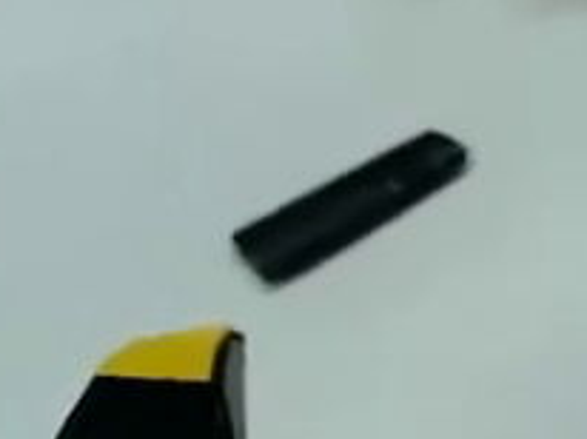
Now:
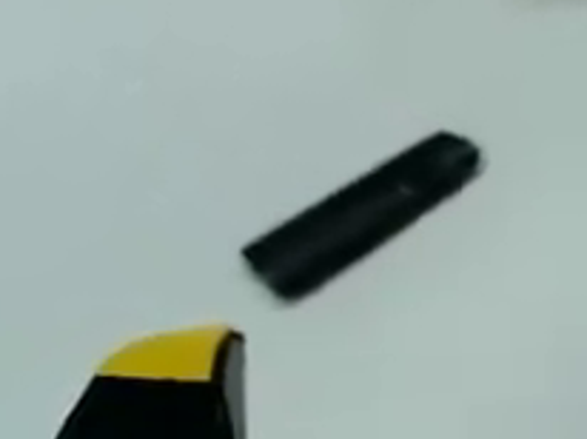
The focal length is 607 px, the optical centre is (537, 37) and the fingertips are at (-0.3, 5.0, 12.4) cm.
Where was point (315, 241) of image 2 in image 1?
[303, 229]
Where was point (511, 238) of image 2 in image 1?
[504, 237]
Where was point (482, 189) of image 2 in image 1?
[472, 188]
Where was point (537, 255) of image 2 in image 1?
[521, 252]
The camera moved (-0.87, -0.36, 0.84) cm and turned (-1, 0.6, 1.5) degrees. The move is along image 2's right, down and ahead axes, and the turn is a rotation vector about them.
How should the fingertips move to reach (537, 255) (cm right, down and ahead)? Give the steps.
Match in image 1: (521, 252)
Lens distortion: small
With the camera's turn undone = (521, 252) rotated by (1, -0.6, -1.5) degrees = (520, 241)
Shift in x = 520 - 537 = -17 px
Pixels from centre = 520 - 537 = -17 px
Depth = (focal length · move right - pixels from centre · move ahead) / shift = (607 · (-0.87) - (-17) · 0.84) / (-17) = (-528.09 - (-14.28)) / (-17) = -513.81 / (-17) = 30.2 cm
Right of the camera ≈ 0.0 cm
Down from the camera ≈ 11.3 cm
From the fingertips = (right, down, depth) - fingertips = (0.0, 11.3, 30.2) - (-0.3, 5.0, 12.4) = (0.3, 6.3, 17.8) cm
Between the fingers? no
